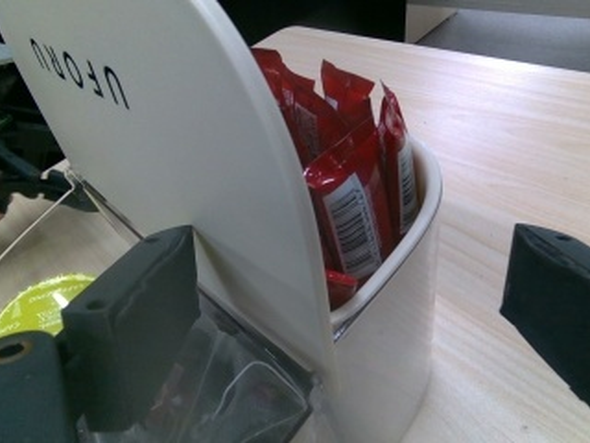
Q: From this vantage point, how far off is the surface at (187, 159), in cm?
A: Roughly 7.3 cm from the viewpoint.
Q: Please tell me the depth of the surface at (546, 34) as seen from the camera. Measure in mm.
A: Its depth is about 1564 mm.
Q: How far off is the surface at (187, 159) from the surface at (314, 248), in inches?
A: Around 1.1 in.
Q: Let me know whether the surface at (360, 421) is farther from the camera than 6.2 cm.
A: Yes.
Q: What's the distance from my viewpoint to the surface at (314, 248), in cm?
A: Maybe 6.9 cm.
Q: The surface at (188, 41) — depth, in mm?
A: Its depth is about 54 mm.
